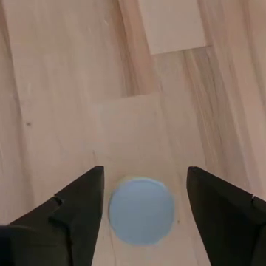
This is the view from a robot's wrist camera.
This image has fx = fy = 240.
### How far is it from the fingertips to the round white cap at column 142, row 211? Tell me briefly.
Estimated at 0.020 m.

